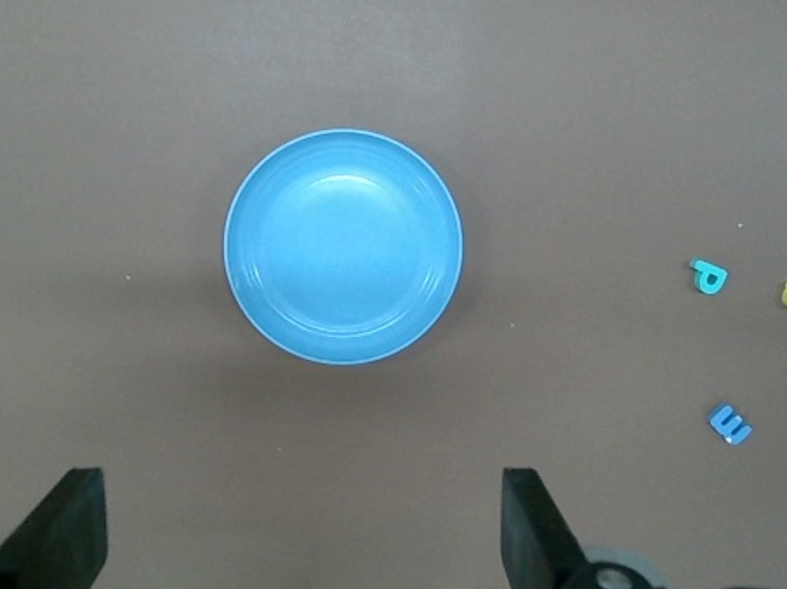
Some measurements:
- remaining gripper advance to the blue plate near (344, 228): 41.6 centimetres
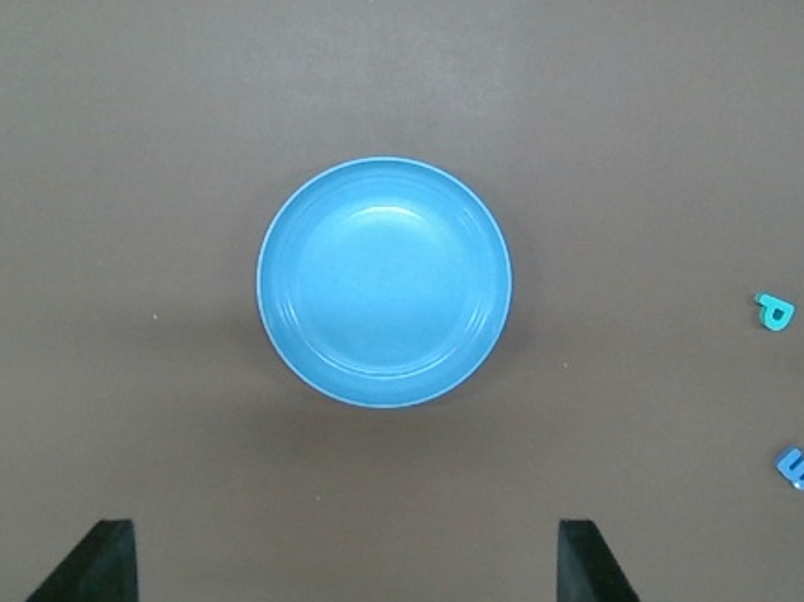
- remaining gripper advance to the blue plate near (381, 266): 41.5 centimetres
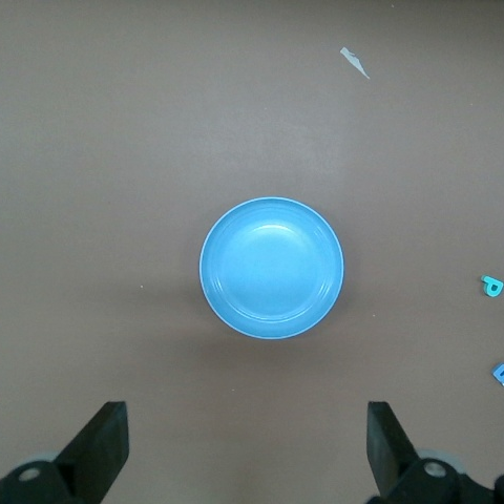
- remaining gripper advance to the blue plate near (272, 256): 41.7 centimetres
